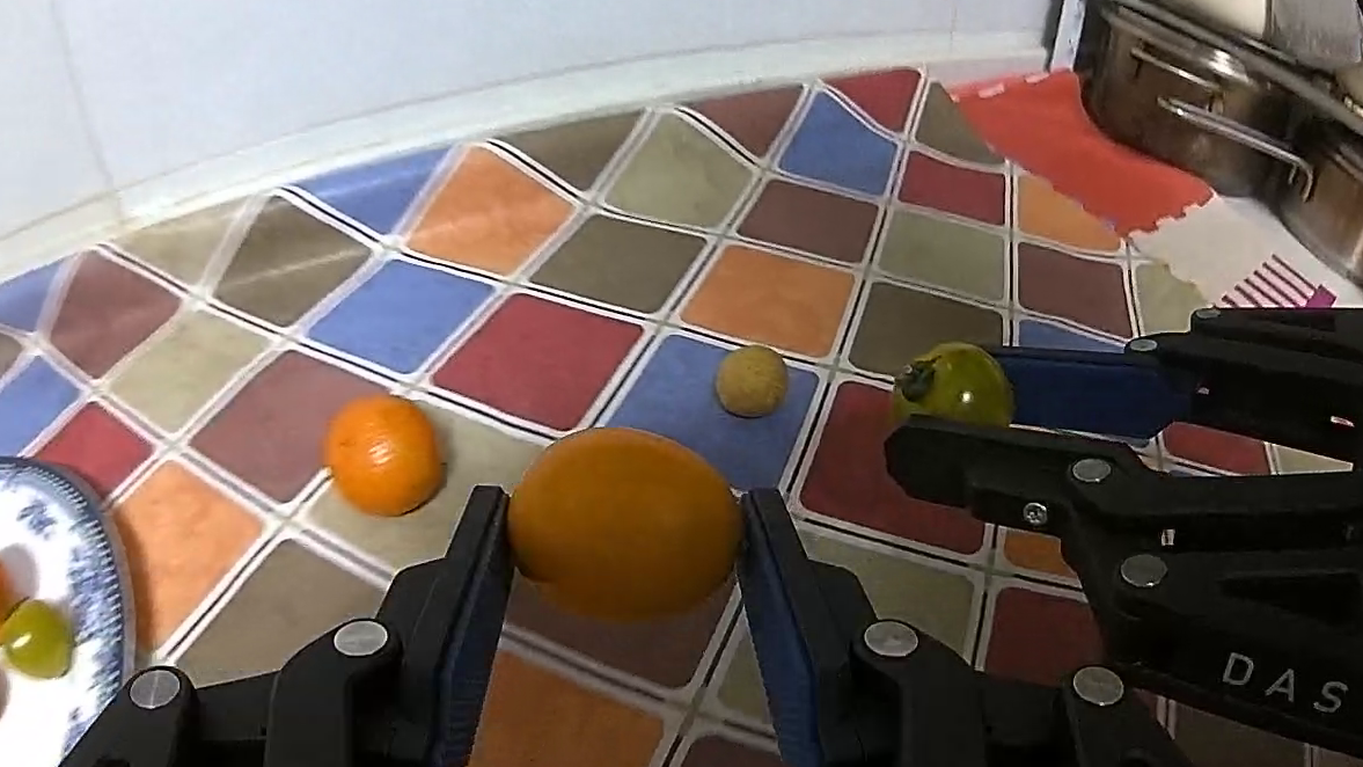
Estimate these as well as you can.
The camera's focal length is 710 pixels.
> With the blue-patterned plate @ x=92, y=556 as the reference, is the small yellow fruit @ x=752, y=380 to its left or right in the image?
right
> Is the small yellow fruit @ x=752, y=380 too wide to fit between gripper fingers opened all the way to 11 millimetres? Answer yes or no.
yes
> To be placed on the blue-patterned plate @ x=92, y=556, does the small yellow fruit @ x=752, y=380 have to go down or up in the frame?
down
